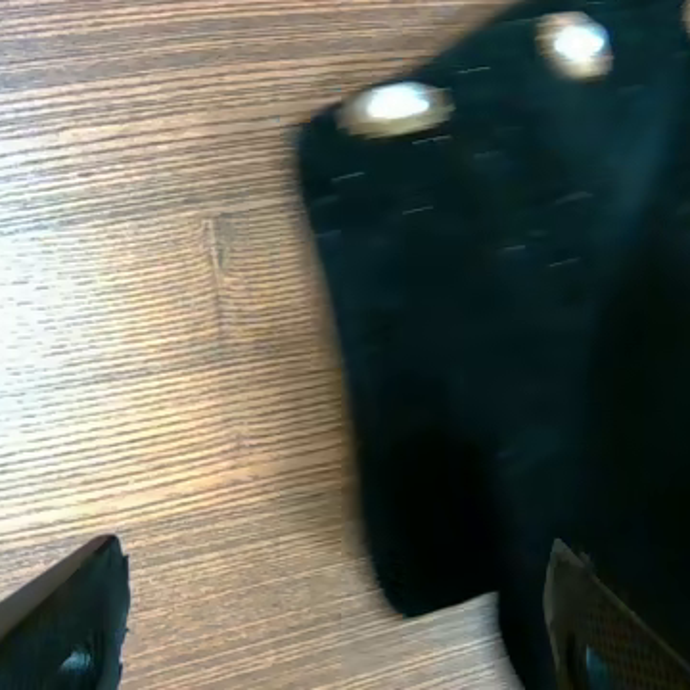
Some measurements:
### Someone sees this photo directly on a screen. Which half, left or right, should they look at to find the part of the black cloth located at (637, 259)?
Right

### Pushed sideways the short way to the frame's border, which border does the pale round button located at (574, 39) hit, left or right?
Right

